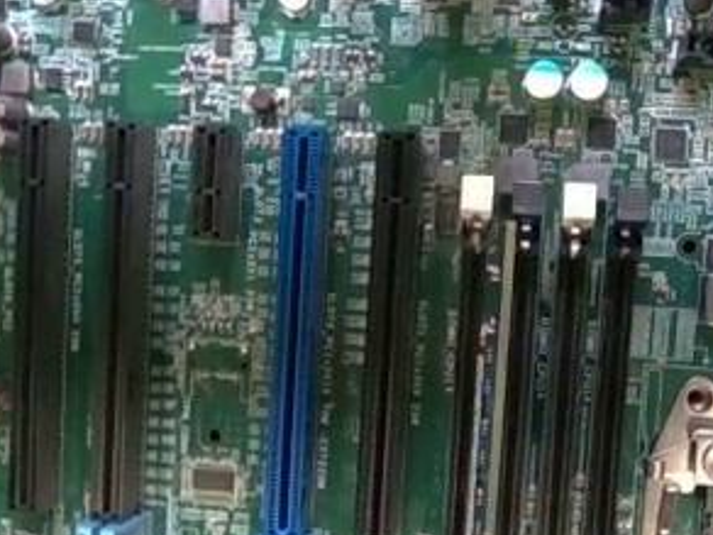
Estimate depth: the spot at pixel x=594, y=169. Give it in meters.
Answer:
0.207 meters from the camera.
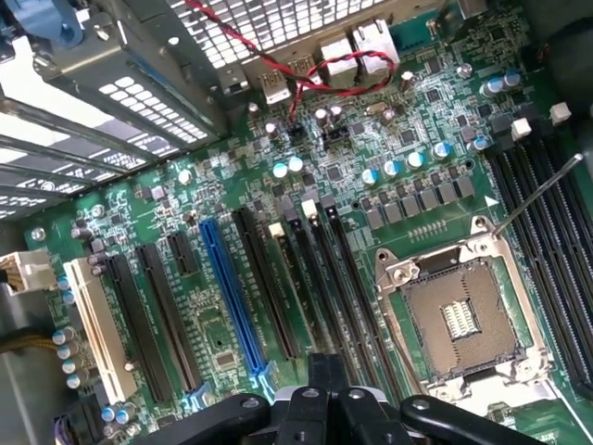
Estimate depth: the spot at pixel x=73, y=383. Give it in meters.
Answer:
0.214 meters from the camera.
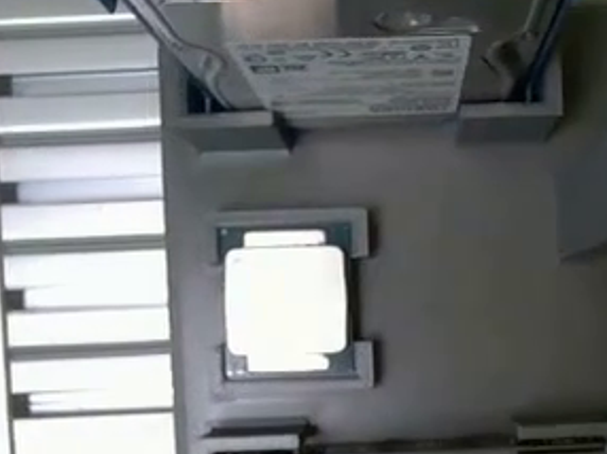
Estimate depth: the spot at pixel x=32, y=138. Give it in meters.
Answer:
0.339 meters from the camera.
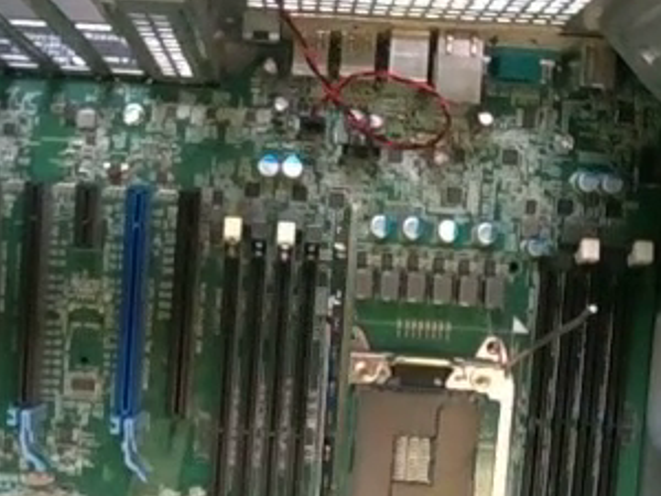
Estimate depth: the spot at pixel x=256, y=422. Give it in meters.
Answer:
0.344 meters from the camera.
